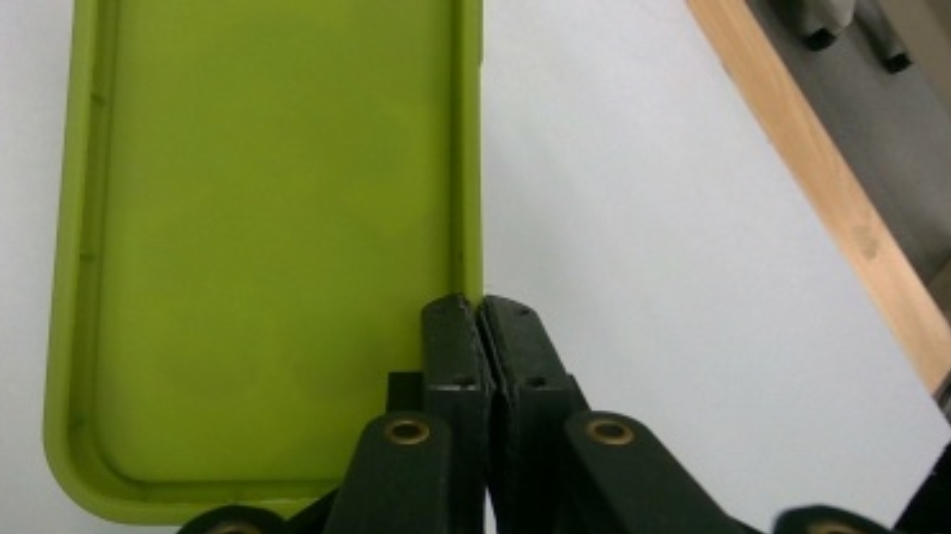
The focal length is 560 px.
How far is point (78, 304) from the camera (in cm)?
8.6
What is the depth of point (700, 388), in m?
0.259
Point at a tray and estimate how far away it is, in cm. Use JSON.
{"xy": [268, 201], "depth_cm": 9.4}
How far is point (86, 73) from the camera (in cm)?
8.7
